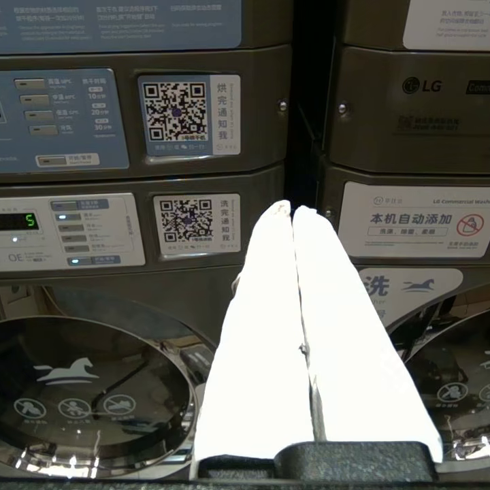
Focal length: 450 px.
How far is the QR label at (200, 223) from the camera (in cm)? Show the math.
True size ≈ 9.9 cm
Opposite edges: (158, 226), (239, 222)
Size in the image = √((239 − 158)² + (226 − 222)²) = 81 px
Depth = focal length × true size ÷ size in the image = 450 × 9.9 ÷ 81 = 55.0 cm
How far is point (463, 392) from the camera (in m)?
0.797
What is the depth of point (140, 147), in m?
0.476
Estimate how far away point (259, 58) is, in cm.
44.0
